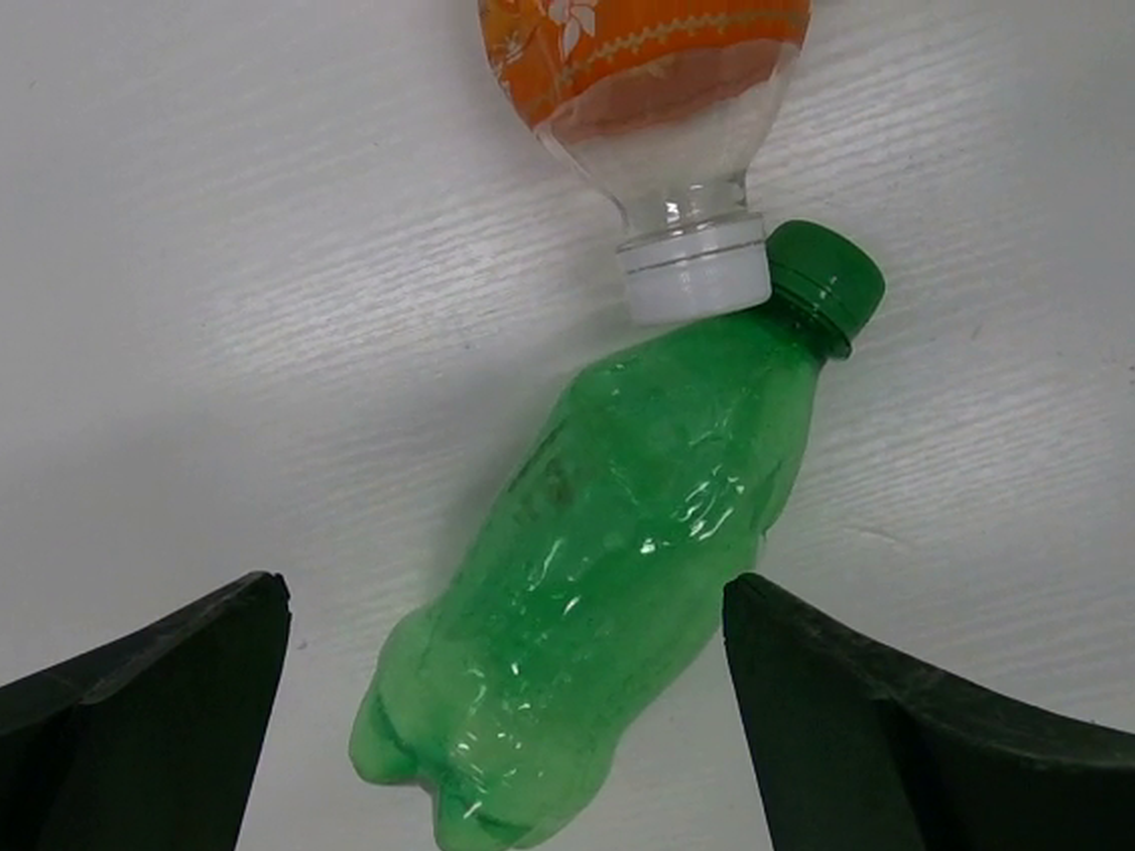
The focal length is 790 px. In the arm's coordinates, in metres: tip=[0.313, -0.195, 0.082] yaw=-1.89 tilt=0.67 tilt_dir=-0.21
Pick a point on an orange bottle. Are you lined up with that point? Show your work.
Orange bottle: at (642, 61)
Spot straight below the gripper: (516, 552)
Error right in the picture ≈ 0.024 m
Error up in the picture ≈ 0.092 m
Picture right, in the arm's axes = (cos(yaw), sin(yaw)) = (cos(-1.89), sin(-1.89)) = (-0.314, -0.949)
Picture up, in the arm's axes = (-sin(yaw), cos(yaw)) = (0.949, -0.314)
Move = error right * picture right + error up * picture up = 0.024 * (-0.314, -0.949) + 0.092 * (0.949, -0.314) = (0.080, -0.052) m
Target = tip + move = (0.313, -0.195) + (0.080, -0.052) = (0.393, -0.247) m
Distance to move = sqrt(0.080^2 + (-0.052)^2) = 0.095 m
Lined up (within 0.02 m)? 0.095 >= 0.02, so no
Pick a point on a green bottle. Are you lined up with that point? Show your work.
Green bottle: at (593, 585)
Spot straight below the gripper: (516, 552)
Error right in the picture ≈ 0.016 m
Error up in the picture ≈ -0.005 m
Picture right, in the arm's axes = (cos(yaw), sin(yaw)) = (cos(-1.89), sin(-1.89)) = (-0.314, -0.949)
Picture up, in the arm's axes = (-sin(yaw), cos(yaw)) = (0.949, -0.314)
Move = error right * picture right + error up * picture up = 0.016 * (-0.314, -0.949) + (-0.005) * (0.949, -0.314) = (-0.010, -0.014) m
Target = tip + move = (0.313, -0.195) + (-0.010, -0.014) = (0.303, -0.209) m
Distance to move = sqrt((-0.010)^2 + (-0.014)^2) = 0.017 m
Lined up (within 0.02 m)? 0.017 < 0.02, so yes
